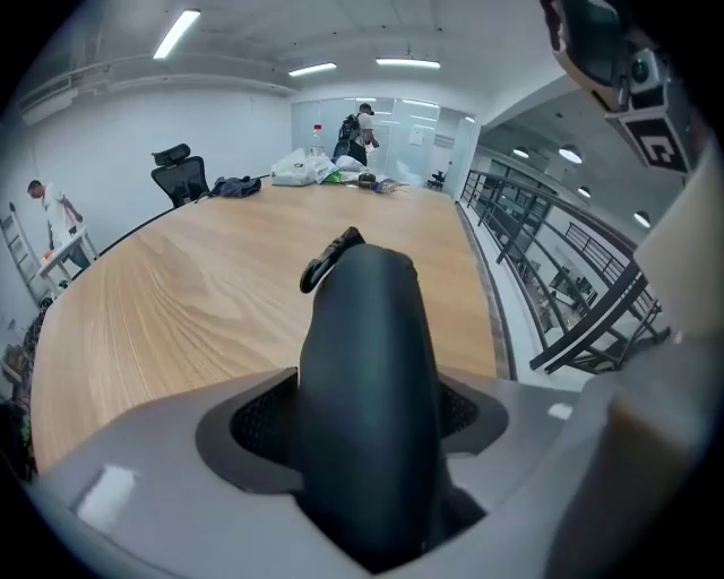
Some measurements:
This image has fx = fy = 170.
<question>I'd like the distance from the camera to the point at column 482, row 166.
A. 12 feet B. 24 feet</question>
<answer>A.</answer>
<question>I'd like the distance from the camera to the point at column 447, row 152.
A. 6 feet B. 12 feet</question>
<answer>B.</answer>
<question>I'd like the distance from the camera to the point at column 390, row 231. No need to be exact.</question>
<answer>1 foot</answer>
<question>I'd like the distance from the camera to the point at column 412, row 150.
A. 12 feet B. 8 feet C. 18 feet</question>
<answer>A.</answer>
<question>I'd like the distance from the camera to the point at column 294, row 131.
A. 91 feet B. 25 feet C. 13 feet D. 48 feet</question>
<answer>C.</answer>
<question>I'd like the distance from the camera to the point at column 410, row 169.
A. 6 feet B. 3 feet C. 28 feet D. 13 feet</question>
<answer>D.</answer>
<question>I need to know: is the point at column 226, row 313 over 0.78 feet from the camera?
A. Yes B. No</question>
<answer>B.</answer>
